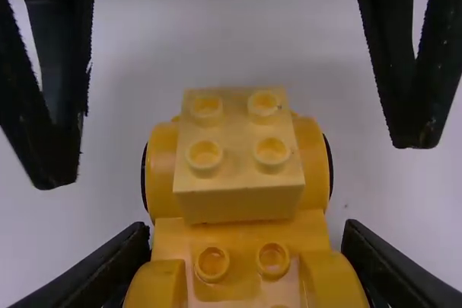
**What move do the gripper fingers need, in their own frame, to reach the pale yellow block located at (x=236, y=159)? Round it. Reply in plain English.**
From the current fingertip position, the pale yellow block located at (x=236, y=159) is reached by moving 0 centimeters left, 3 centimeters up and 1 centimeter back.

